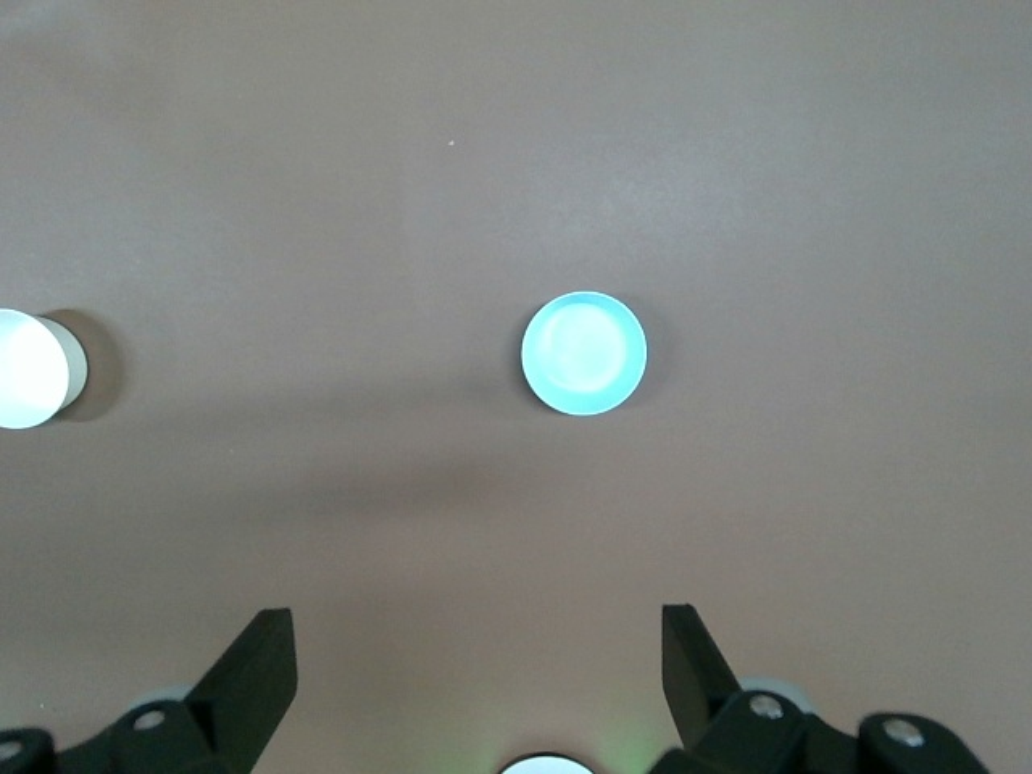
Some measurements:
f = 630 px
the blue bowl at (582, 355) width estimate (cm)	12.5
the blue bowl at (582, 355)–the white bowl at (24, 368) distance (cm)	54.3
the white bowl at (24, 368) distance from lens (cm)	59.7
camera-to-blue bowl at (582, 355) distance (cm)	63.2
